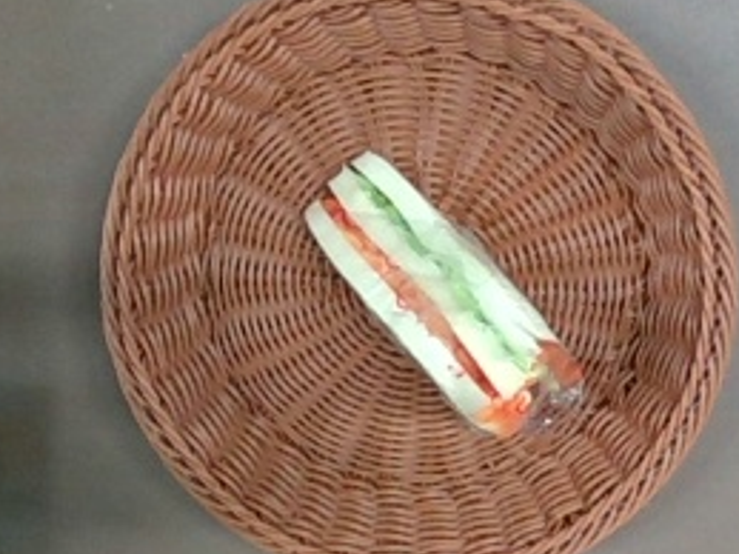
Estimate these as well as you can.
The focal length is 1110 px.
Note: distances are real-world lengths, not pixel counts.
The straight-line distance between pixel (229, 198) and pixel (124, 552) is 8.2 inches.
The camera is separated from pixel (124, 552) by 23.9 inches.
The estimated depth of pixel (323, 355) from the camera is 22.0 inches.
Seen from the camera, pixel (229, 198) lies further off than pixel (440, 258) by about 3.0 inches.
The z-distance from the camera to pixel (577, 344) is 21.4 inches.
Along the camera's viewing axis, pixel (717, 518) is 22.2 inches out.
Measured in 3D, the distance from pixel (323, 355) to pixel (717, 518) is 8.8 inches.
